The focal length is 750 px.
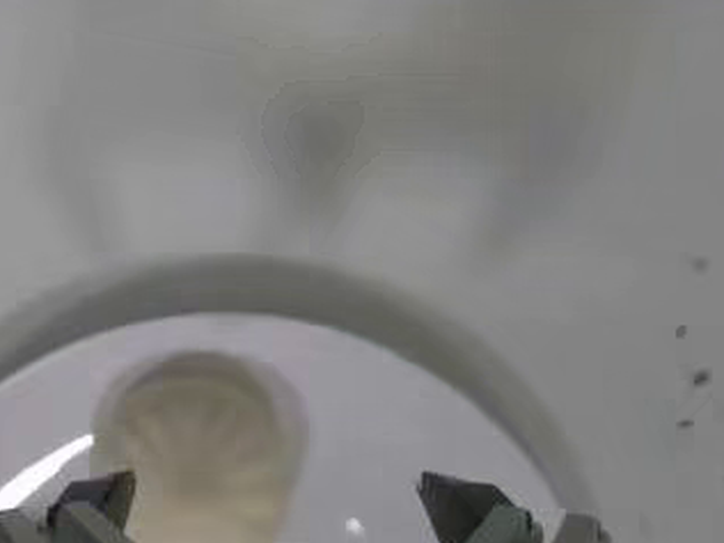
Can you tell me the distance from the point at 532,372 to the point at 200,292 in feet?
0.49

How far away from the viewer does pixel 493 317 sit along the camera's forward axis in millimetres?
342

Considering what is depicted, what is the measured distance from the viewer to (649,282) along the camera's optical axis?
35.6 cm

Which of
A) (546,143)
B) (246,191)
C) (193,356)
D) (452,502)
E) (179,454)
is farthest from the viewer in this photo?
(546,143)

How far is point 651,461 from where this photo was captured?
352 mm

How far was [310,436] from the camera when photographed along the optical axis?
313mm

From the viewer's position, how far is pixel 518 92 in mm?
350

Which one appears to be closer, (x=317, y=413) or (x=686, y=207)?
(x=317, y=413)

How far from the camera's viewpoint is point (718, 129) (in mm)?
366

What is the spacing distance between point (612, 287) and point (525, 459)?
0.09m

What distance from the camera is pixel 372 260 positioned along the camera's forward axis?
334mm

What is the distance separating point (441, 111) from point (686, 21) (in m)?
0.12

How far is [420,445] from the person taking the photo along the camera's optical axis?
0.31 m

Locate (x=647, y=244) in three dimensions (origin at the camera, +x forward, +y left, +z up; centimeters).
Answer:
(35.7, -12.4, 1.2)

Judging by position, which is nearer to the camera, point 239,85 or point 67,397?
point 67,397

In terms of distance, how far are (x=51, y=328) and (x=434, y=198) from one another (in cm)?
17.6

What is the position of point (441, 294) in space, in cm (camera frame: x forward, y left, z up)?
(33.8, -3.3, -1.0)

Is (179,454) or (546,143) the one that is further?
(546,143)

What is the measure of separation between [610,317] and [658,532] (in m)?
0.10

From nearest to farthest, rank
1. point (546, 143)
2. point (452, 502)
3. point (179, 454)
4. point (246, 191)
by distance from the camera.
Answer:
point (452, 502) < point (179, 454) < point (246, 191) < point (546, 143)

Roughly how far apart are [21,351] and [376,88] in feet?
0.63

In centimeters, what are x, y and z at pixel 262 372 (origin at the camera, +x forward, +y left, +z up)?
(30.2, 4.1, -4.1)

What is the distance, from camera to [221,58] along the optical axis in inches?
12.85
